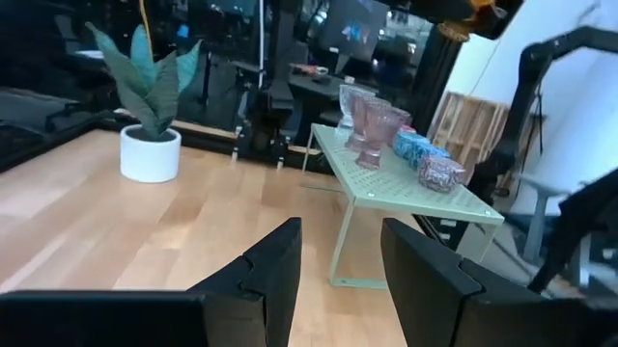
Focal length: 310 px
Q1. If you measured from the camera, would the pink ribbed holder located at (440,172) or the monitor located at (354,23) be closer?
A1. the pink ribbed holder

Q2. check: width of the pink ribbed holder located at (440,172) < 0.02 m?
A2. no

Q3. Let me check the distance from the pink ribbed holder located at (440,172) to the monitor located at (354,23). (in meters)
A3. 1.032 m

